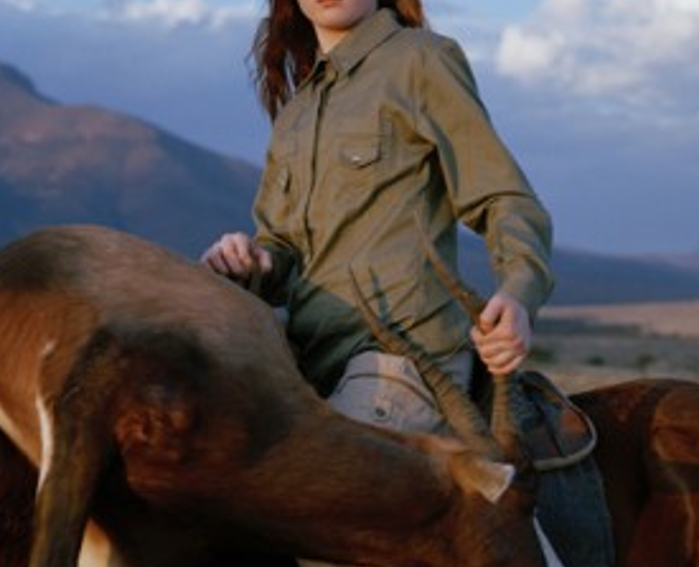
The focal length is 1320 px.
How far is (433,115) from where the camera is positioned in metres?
3.28

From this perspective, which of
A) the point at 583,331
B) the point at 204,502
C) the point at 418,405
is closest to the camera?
the point at 204,502

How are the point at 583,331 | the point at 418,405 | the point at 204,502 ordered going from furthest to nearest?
the point at 583,331
the point at 418,405
the point at 204,502

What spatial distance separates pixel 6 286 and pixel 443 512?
3.31ft

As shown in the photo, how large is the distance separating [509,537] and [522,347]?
0.45 m

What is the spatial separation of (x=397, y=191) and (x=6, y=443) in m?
1.13

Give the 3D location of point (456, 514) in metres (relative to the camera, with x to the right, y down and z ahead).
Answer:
(0.22, 0.47, 2.67)

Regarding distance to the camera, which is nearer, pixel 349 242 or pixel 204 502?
pixel 204 502

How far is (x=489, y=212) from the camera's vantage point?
325 cm

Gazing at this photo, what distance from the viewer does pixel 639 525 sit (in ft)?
10.8

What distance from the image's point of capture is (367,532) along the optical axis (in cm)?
263

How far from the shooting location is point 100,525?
254 cm

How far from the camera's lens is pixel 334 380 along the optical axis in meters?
3.23

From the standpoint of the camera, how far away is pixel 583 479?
3.19 metres

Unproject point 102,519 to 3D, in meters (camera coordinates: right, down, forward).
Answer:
(-0.48, 0.46, 2.54)

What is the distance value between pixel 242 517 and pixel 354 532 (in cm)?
23

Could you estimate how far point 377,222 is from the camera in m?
3.27

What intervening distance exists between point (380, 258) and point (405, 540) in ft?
2.67

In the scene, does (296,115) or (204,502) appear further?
(296,115)

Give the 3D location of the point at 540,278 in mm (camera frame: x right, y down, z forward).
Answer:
(445, -9, 3154)

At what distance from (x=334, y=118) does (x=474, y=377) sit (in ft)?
2.42

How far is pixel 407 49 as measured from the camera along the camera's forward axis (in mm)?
3330

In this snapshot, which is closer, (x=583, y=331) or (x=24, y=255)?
(x=24, y=255)
